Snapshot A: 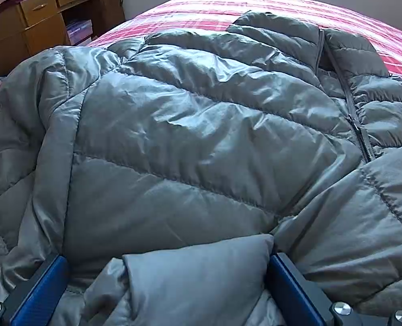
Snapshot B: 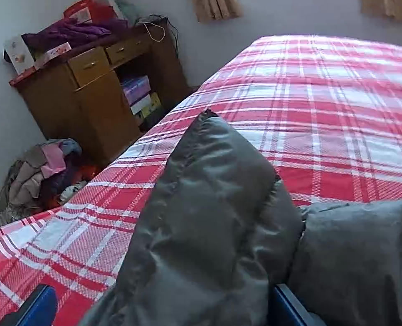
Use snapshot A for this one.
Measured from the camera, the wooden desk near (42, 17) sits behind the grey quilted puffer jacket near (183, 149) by 91.1 cm.
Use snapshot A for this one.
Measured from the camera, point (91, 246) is 9.9 cm away.
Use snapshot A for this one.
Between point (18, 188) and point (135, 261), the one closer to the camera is point (135, 261).
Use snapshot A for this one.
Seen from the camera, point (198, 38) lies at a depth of 20.9 cm.
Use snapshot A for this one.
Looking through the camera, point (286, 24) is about 24.0 cm away.
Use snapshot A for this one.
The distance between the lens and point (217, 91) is 15.5 cm.
